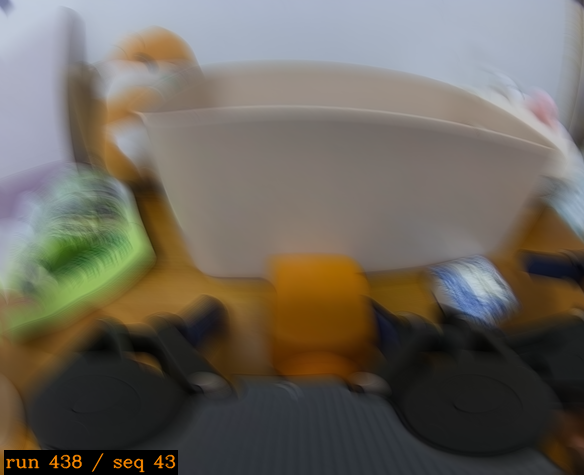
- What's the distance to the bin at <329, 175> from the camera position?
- 11.7 cm
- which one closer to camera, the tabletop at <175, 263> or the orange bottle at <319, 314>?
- the orange bottle
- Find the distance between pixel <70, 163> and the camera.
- 34.6 cm
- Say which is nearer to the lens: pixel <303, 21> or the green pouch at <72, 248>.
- the green pouch at <72, 248>
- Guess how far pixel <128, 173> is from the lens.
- 22.0 cm
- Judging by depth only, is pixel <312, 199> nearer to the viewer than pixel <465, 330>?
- no
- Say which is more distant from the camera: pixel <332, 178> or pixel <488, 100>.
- pixel <488, 100>
